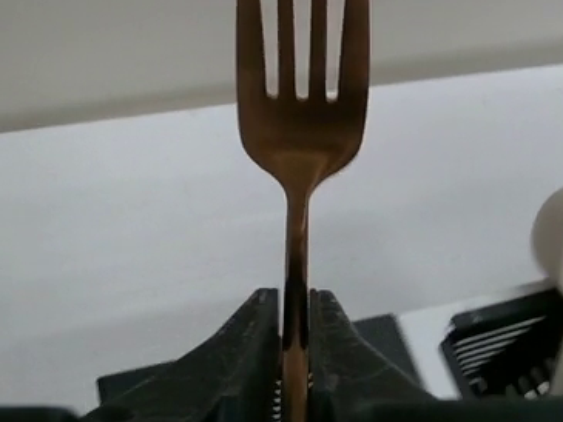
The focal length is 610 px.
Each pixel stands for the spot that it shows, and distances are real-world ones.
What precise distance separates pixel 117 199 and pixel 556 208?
25.6cm

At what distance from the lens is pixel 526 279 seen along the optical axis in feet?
1.344

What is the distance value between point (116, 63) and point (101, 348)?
0.177m

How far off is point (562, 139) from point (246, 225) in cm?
29.6

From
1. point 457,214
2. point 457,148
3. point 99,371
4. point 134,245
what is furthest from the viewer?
point 457,148

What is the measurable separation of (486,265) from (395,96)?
0.530ft

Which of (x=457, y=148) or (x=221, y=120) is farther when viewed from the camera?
(x=457, y=148)

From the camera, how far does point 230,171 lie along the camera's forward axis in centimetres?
41.0

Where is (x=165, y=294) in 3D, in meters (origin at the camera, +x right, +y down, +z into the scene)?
(-0.066, 0.049, 0.349)

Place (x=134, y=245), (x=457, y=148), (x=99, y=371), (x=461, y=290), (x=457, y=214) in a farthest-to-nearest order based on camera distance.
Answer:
(x=457, y=148), (x=457, y=214), (x=461, y=290), (x=134, y=245), (x=99, y=371)

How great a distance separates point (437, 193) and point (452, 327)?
0.227 metres

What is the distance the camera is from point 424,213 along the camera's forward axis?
0.425 meters

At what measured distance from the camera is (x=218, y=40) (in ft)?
1.320

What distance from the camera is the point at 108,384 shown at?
0.189m

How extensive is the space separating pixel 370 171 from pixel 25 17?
23.9cm

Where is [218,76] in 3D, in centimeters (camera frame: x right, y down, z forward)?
(-4.4, -9.4, 43.1)

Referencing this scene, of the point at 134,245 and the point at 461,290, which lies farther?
the point at 461,290

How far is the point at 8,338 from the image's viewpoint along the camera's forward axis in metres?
0.318

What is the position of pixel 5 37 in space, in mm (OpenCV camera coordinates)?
(-151, -95, 342)

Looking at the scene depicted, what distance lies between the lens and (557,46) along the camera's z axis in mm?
567

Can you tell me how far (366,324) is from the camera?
0.715 ft

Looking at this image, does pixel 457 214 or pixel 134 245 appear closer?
pixel 134 245

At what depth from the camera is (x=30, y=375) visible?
30.9cm
